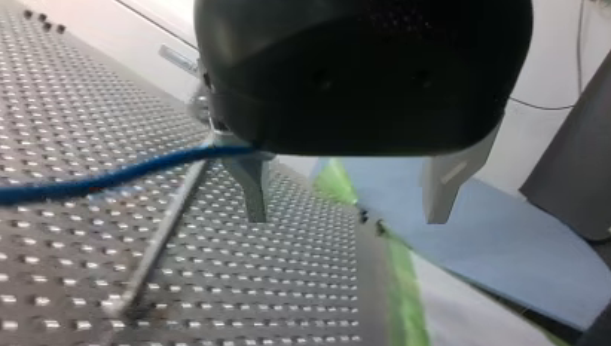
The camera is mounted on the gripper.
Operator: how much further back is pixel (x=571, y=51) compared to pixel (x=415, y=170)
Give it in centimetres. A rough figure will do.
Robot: 23 cm
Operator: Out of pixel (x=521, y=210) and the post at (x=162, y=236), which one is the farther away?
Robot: pixel (x=521, y=210)
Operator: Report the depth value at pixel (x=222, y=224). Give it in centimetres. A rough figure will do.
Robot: 36 cm
